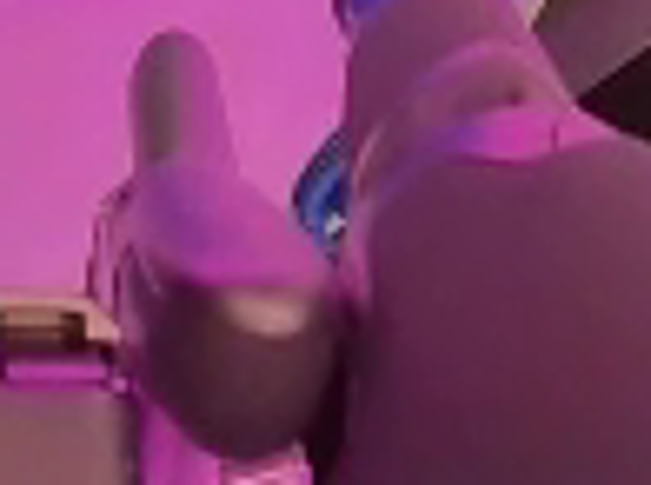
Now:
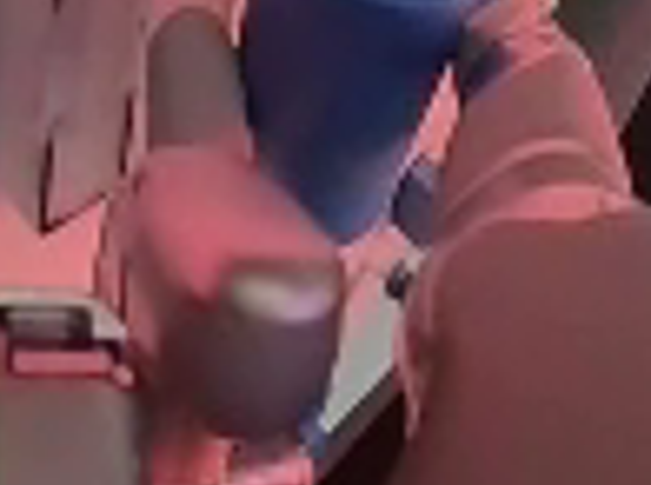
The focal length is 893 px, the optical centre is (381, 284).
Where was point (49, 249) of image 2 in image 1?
out of view
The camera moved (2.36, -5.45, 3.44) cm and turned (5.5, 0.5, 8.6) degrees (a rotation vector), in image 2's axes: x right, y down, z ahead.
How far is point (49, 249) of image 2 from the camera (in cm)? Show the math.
In image 1: out of view, so can't triangulate
Estimated depth: about 16.2 cm
